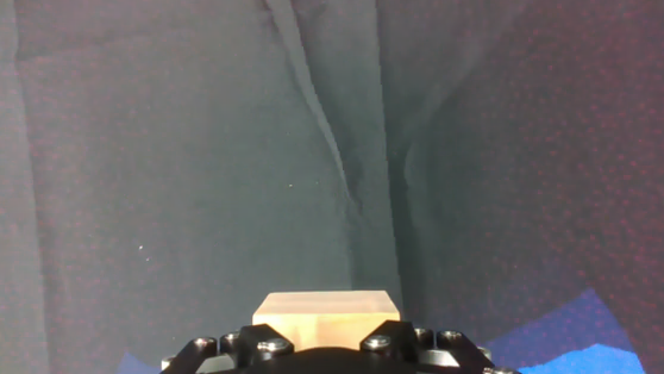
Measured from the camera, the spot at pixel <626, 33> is 39 cm away.
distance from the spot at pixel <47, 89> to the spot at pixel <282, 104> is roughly 16 cm
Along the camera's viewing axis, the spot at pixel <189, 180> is 36 cm out.
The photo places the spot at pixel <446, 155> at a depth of 37 cm.
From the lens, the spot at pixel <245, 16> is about 37 cm away.
